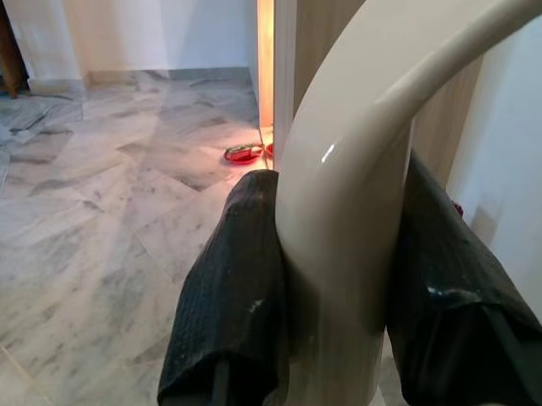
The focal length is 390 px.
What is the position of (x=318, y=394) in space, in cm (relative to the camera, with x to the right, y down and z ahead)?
(1.0, 3.9, 8.0)

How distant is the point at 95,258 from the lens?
1195 mm

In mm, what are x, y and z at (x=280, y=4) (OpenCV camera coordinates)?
(26, -521, 994)

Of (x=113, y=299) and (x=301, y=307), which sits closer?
(x=301, y=307)

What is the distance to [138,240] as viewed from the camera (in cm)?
126.3

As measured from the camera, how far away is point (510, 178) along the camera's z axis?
0.811 m

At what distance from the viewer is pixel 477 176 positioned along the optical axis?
3.006ft

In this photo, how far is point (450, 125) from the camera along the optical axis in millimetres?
947

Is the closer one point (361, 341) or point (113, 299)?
point (361, 341)

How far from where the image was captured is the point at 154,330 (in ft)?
3.233

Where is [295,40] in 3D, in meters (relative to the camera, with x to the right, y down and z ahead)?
(0.054, -0.357, 0.836)

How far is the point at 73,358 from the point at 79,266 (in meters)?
0.313

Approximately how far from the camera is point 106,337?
3.186 ft

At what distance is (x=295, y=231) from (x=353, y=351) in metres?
0.030

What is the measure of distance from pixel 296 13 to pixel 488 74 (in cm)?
45.6

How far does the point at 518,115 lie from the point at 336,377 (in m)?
0.892

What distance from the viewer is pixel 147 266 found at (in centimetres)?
116.8

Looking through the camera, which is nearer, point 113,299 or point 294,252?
point 294,252

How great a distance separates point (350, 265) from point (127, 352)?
39.46 inches

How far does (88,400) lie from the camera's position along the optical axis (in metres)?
0.854

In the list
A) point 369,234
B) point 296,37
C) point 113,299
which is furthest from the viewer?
point 113,299

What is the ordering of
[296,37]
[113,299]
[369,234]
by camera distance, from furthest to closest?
[113,299]
[296,37]
[369,234]

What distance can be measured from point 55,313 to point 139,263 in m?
0.246
